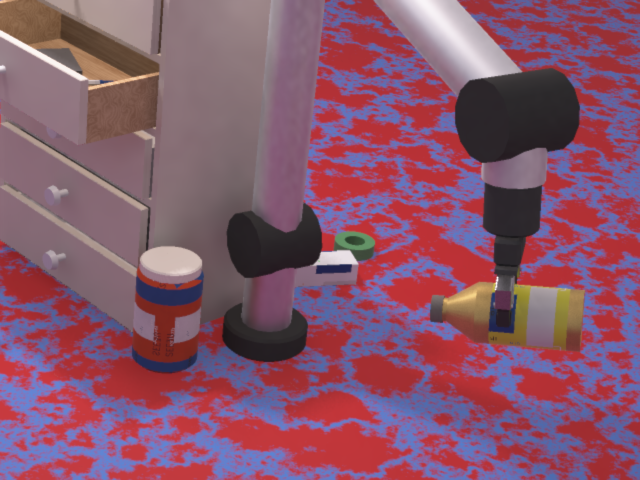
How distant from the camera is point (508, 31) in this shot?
350.4 centimetres

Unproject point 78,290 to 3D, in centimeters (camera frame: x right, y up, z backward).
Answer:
(-33.9, -7.1, -221.8)

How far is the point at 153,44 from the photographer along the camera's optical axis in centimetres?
196.1

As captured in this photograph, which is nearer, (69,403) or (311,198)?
(69,403)

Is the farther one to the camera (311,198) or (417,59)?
(417,59)

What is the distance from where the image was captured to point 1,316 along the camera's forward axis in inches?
85.34

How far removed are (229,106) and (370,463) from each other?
1.646 ft

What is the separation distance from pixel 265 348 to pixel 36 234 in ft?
1.293

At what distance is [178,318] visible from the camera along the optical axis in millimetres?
2040

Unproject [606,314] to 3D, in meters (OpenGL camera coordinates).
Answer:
(0.427, -0.111, -2.357)

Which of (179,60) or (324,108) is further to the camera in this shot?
(324,108)

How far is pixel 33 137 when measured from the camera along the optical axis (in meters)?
2.303

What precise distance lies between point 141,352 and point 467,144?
622 mm

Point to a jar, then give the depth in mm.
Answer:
[167, 309], 2030 mm

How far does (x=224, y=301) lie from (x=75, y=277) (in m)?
0.211

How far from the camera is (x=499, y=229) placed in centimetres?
166.6

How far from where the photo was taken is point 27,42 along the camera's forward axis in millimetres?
2228

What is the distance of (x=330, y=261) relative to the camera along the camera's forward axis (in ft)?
7.678
